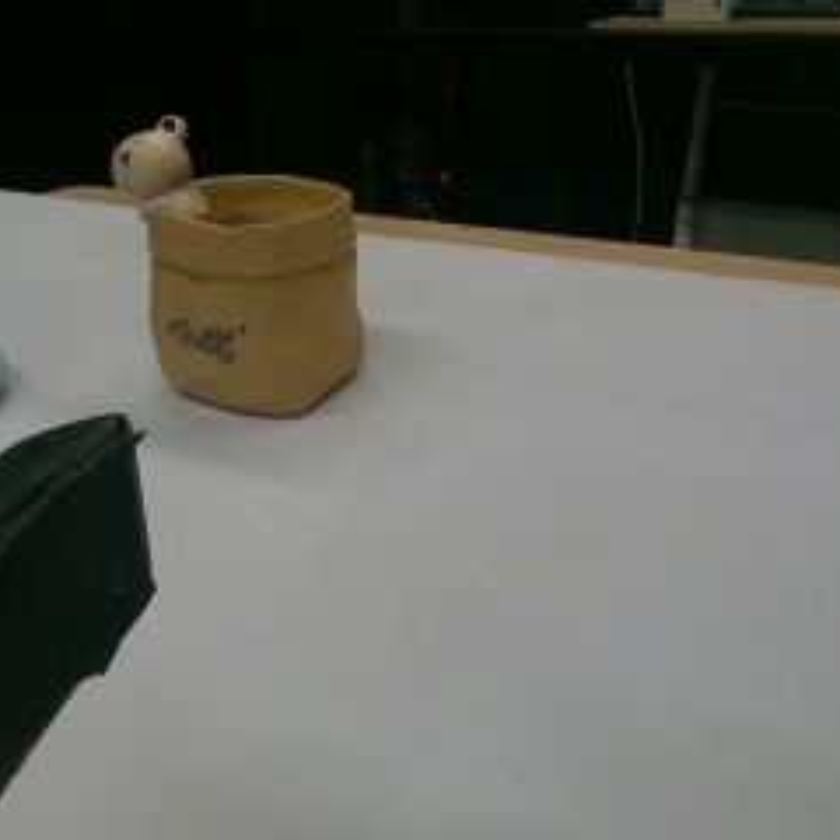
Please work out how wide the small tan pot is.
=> ~0.077 m.
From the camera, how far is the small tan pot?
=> ~0.275 m.
